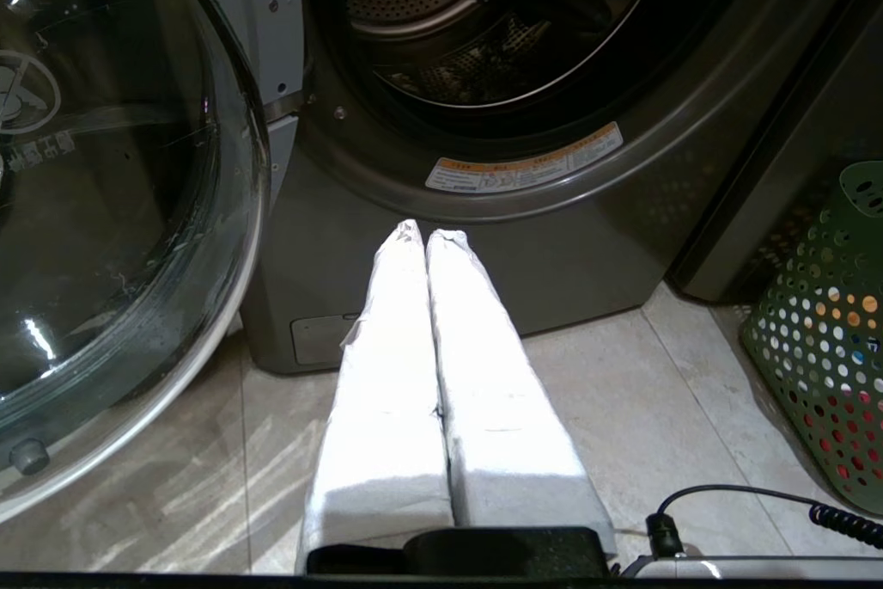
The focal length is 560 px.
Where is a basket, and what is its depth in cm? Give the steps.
Position in the image: (846, 340)
Opposite edges: (831, 194), (831, 486)
Apparent size = 486 − 194 = 292 px
Real size ≈ 38.5 cm
Depth = focal length × real size / apparent size = 560 × 38.5 / 292 = 73.8 cm
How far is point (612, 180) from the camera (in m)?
0.67
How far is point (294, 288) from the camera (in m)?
0.69
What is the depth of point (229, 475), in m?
0.75
